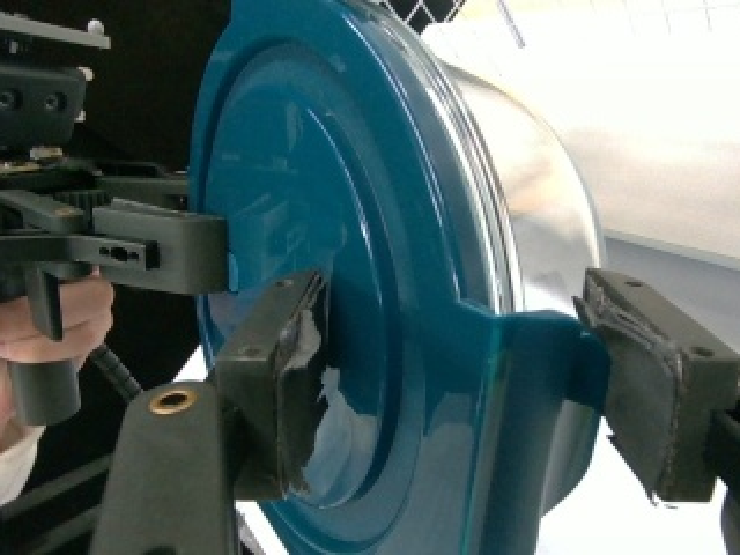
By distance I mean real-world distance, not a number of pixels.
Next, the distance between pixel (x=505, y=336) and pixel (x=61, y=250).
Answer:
14.4 cm.
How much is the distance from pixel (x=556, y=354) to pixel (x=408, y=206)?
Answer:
3.1 cm.
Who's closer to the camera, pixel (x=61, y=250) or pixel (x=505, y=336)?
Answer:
Pixel (x=505, y=336).
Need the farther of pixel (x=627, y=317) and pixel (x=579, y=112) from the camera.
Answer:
Pixel (x=579, y=112).
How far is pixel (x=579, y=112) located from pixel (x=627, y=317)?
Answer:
31.0 cm.
